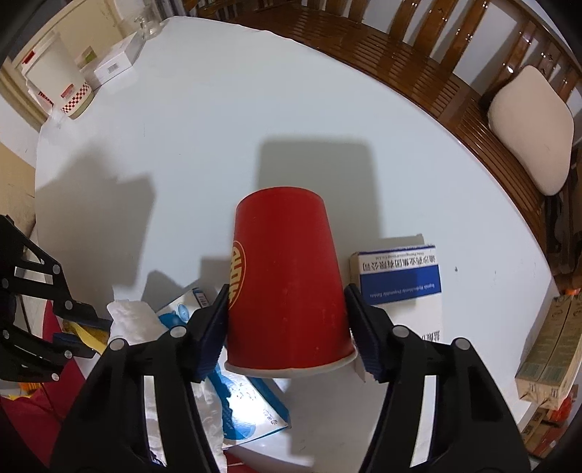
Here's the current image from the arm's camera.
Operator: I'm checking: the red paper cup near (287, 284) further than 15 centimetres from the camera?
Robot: No.
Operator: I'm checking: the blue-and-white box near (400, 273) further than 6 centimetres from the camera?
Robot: Yes.
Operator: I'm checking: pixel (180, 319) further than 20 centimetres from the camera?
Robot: No.
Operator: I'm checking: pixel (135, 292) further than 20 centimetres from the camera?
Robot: No.
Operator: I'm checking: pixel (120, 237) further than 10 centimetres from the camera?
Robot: Yes.
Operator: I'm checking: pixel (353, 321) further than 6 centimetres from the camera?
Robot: Yes.
